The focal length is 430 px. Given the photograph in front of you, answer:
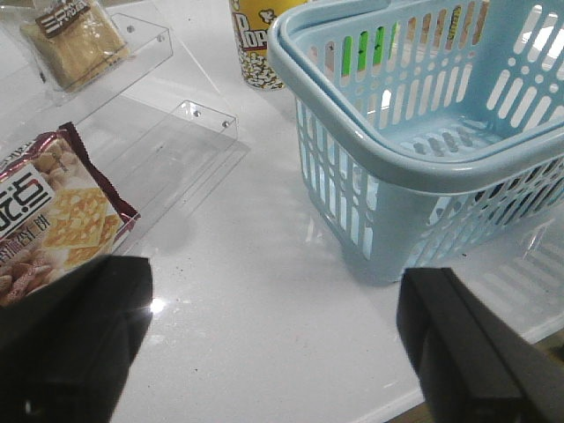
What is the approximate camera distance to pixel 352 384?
0.348 meters

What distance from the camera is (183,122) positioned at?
0.575 metres

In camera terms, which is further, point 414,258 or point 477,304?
point 414,258

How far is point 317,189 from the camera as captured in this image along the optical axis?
437 millimetres

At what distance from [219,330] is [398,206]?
192 millimetres

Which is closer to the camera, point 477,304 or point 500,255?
point 477,304

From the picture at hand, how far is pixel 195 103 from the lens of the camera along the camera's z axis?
602mm

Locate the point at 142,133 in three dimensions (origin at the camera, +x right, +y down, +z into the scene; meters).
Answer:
(-0.182, -0.076, 0.562)

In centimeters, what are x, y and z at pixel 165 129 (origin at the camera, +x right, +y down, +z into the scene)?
(-15.3, -8.1, 56.5)

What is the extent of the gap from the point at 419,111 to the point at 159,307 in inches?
14.44

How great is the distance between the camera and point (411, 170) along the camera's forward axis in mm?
250

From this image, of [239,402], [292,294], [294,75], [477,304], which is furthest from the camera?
[292,294]

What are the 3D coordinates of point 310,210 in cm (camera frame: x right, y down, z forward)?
(3.0, 2.0, 47.0)

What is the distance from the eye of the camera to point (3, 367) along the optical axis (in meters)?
0.067

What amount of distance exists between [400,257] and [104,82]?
32.7 centimetres

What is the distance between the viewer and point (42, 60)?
1.303 feet

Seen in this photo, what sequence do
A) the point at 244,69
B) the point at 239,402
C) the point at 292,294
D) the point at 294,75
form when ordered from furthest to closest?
the point at 244,69 > the point at 292,294 > the point at 239,402 > the point at 294,75

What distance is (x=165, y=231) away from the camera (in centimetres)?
45.4

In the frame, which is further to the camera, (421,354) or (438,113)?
(438,113)

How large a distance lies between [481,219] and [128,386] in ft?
1.057

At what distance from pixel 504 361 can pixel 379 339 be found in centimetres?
31.6

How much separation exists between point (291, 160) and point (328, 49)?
6.00 inches

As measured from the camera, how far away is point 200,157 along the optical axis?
1.737ft
